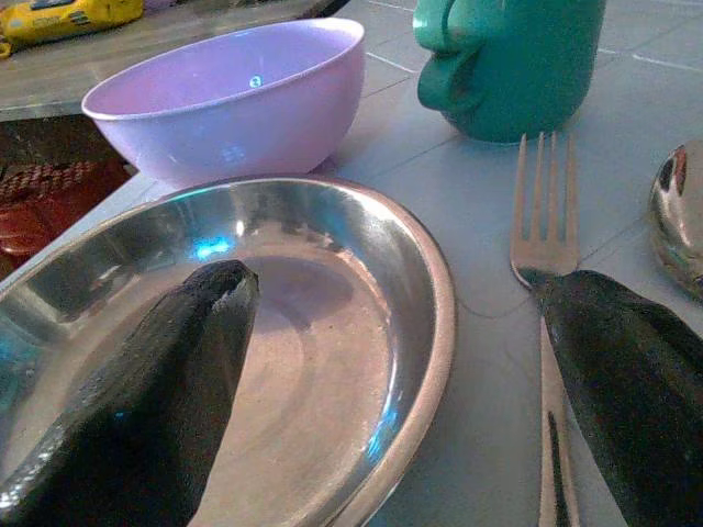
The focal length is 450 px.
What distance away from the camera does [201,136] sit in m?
0.172

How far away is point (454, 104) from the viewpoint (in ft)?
0.645

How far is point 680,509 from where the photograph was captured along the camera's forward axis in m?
0.061

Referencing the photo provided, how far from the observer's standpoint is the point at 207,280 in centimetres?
8.6

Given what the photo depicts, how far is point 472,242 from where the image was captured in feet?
0.559

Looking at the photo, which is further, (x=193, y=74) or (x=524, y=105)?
(x=193, y=74)

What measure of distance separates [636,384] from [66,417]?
82 millimetres

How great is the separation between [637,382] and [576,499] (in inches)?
1.80

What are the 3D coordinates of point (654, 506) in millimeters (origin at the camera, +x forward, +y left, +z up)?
(66, -46, -37)

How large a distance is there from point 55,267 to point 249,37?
17.7 cm

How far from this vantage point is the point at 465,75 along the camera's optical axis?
0.190 meters

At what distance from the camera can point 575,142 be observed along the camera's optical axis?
214mm

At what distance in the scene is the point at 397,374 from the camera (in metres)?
0.130

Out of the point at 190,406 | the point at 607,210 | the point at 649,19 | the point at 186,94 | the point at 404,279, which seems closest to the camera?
the point at 190,406

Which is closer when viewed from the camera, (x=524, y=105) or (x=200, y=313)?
(x=200, y=313)

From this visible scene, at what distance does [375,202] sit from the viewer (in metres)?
0.154

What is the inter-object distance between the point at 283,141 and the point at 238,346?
112 mm

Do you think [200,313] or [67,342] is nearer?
[200,313]

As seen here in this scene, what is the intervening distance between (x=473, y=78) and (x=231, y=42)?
0.156 metres

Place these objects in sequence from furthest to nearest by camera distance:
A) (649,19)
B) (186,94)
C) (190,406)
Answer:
(649,19) > (186,94) > (190,406)

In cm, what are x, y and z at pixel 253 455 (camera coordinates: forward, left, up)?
(12.5, 2.7, -5.6)

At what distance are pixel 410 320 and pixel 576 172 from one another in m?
0.114

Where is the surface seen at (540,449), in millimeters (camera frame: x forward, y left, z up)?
(108, -47, -47)
